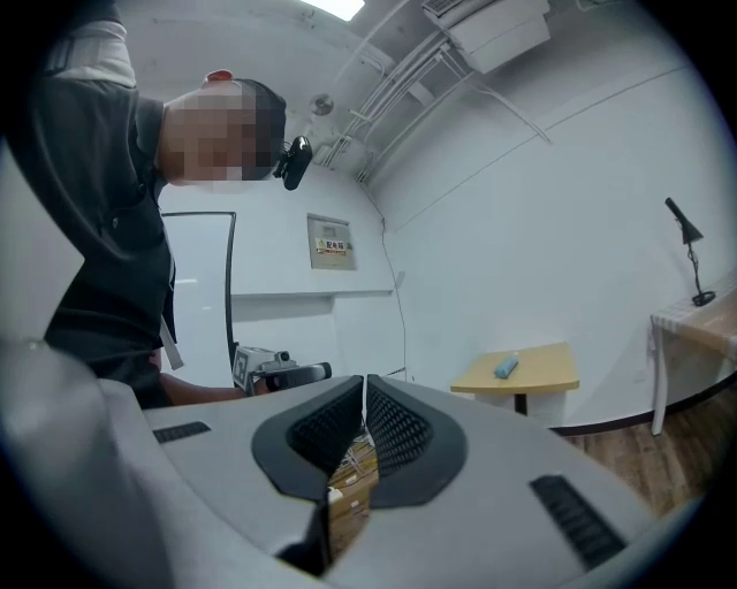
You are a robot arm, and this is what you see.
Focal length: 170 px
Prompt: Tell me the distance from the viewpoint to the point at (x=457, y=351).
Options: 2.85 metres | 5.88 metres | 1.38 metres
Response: 1.38 metres

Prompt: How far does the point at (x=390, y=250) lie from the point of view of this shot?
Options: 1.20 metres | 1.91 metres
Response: 1.91 metres

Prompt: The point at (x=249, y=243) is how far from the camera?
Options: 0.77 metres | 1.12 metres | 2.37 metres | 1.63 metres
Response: 1.12 metres

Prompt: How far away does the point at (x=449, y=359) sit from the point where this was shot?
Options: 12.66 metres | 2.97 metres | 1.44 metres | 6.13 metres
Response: 1.44 metres

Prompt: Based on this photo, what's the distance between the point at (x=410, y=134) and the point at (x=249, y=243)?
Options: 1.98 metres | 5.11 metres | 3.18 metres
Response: 1.98 metres

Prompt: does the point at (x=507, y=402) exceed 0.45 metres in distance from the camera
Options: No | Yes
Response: Yes

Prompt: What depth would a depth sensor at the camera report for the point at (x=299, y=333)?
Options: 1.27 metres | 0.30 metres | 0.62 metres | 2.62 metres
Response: 1.27 metres

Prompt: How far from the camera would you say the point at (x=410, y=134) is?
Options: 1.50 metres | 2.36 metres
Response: 1.50 metres

